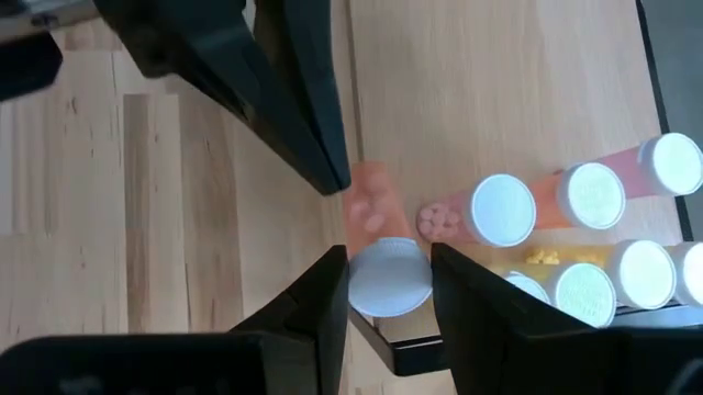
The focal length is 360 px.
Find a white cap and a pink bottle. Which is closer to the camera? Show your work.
White cap: at (389, 268), depth ≈ 10.2 cm
Pink bottle: at (657, 168), depth ≈ 14.3 cm
Depths: 10.2 < 14.3
Closer: white cap
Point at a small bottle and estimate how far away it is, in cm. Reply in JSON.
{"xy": [484, 214], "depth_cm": 12.5}
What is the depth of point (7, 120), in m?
0.280
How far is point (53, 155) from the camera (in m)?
0.283
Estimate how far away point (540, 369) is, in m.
0.050
